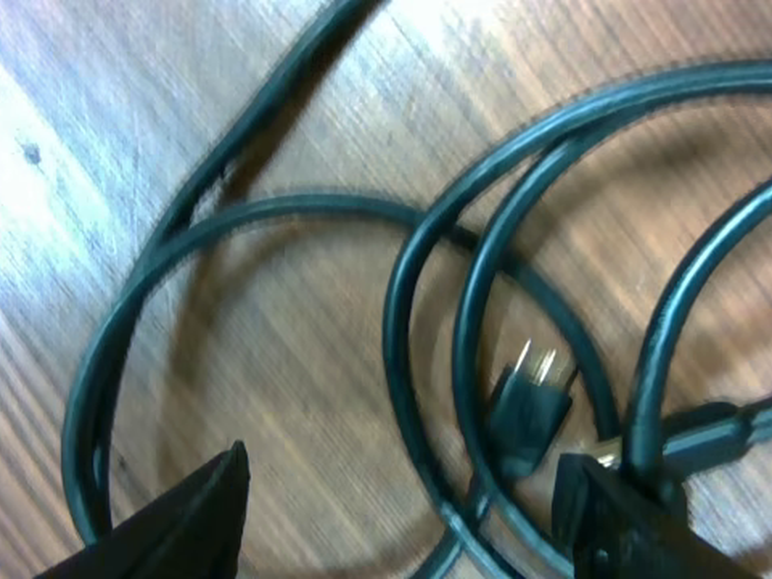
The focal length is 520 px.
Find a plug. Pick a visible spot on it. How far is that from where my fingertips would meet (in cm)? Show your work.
Where the fingertips would meet: pixel (407, 479), depth ~ 9.5 cm
Plug: pixel (529, 402), depth ~ 11.1 cm
Ahead = object depth - fingertip depth = 11.1 - 9.5 = 1.6 cm
Right of the fingertips ~ 2.6 cm
Down from the fingertips ~ -1.0 cm
Straight-line distance = sqrt(ahead**2 + right**2 + down**2) = sqrt(1.6**2 + 2.6**2 + (-1.0)**2) = 3.2 cm
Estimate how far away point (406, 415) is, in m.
0.116
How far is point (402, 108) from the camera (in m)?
0.114
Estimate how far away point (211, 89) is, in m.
0.117
